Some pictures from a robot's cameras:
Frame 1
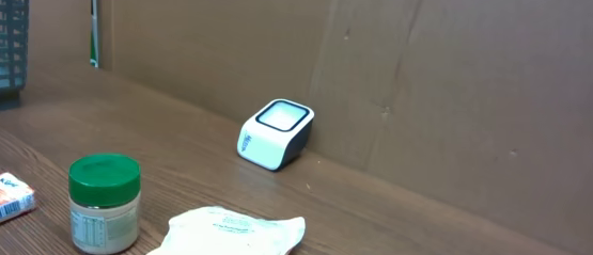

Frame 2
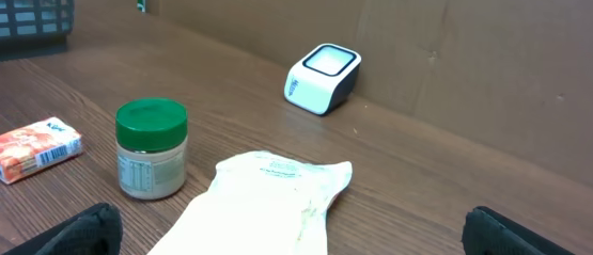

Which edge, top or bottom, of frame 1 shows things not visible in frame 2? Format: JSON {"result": "top"}
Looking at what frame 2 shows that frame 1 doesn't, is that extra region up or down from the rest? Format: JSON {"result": "down"}
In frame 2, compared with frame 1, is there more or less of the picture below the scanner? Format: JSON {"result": "more"}
